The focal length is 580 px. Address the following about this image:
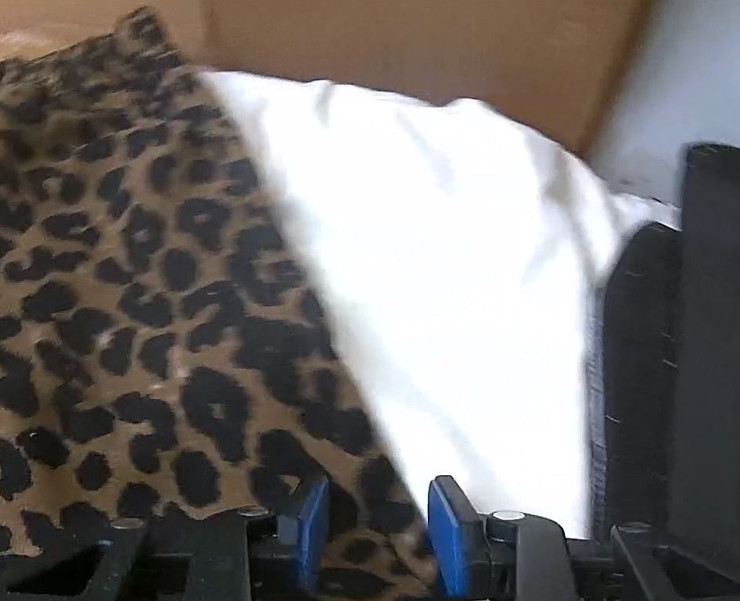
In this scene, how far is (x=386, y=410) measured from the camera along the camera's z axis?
0.186 meters

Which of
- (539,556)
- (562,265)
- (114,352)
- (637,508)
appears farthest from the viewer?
(562,265)

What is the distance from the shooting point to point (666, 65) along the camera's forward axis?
22.9 cm

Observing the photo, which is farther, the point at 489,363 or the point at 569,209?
the point at 569,209

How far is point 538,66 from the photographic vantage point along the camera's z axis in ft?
0.799

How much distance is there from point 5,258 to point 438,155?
181mm

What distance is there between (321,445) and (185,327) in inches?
2.47

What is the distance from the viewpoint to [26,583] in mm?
61

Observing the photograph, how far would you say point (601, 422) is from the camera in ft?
0.572

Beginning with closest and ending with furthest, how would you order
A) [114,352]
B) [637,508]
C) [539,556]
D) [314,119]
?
1. [539,556]
2. [637,508]
3. [114,352]
4. [314,119]

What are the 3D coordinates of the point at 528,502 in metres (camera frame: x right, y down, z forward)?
(0.048, 0.061, 0.165)

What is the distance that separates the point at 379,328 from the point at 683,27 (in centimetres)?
19.1

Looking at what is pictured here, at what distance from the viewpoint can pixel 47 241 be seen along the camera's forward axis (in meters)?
0.205

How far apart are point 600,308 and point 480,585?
13.9cm

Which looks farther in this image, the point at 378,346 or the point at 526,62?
the point at 526,62

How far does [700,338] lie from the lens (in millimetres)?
181

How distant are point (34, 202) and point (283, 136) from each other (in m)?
0.116

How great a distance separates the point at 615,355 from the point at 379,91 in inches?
6.71

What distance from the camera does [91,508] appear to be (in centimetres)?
15.0

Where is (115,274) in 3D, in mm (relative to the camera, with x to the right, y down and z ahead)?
(-95, -11, 202)

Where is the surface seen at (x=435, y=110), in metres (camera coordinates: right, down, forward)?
(0.029, -0.087, 0.255)

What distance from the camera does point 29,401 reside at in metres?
0.160

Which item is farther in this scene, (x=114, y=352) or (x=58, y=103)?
(x=58, y=103)
